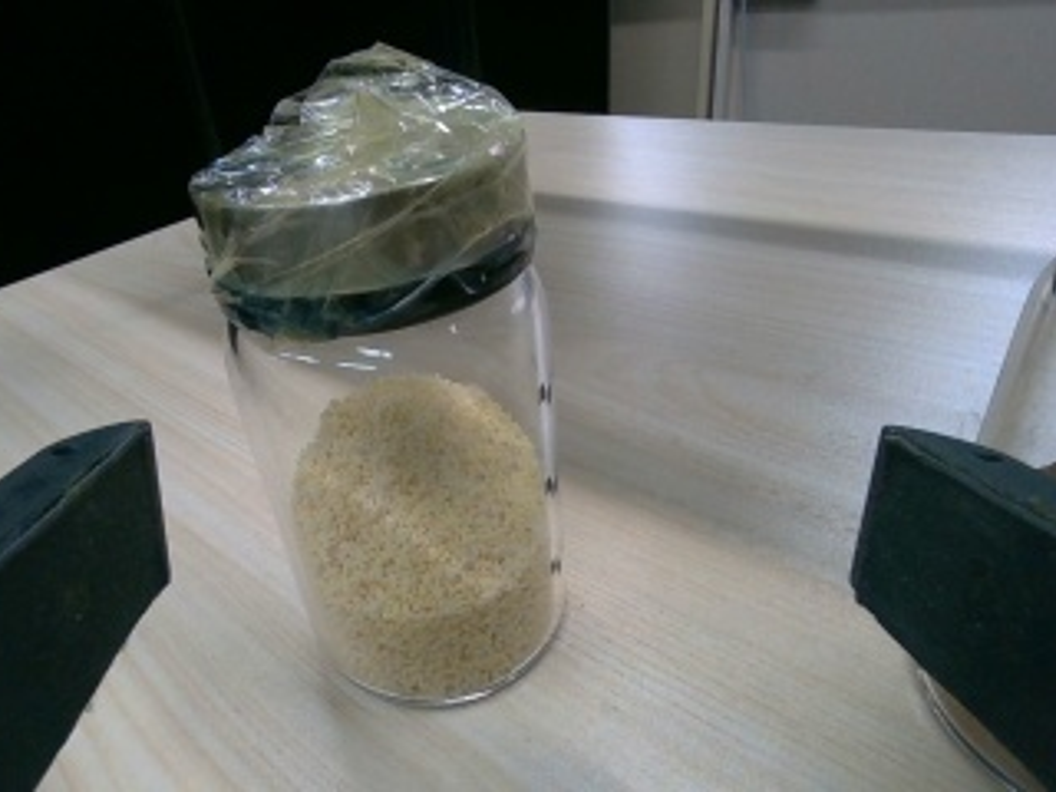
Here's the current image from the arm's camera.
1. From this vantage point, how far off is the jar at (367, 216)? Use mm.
97 mm.
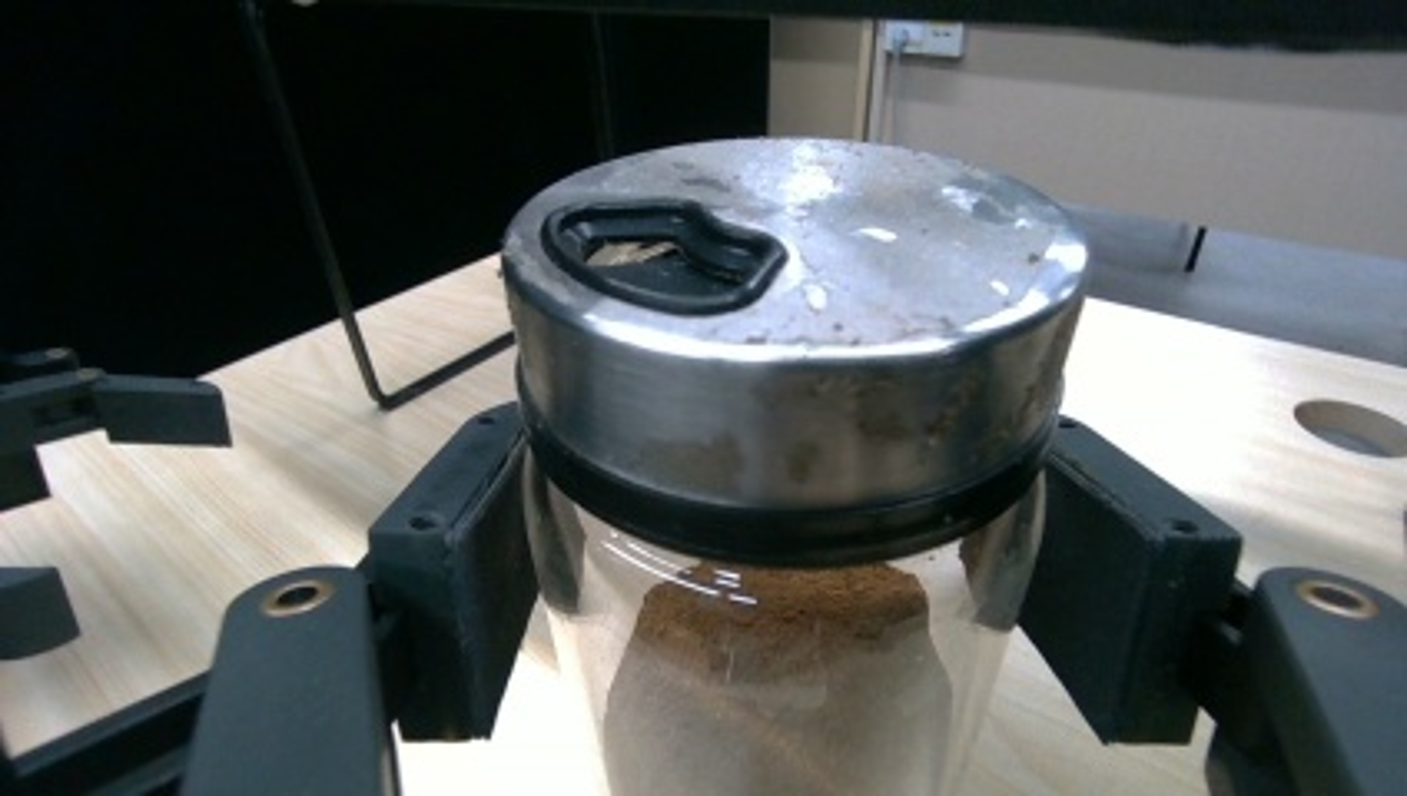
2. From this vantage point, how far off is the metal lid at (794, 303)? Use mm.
49 mm.
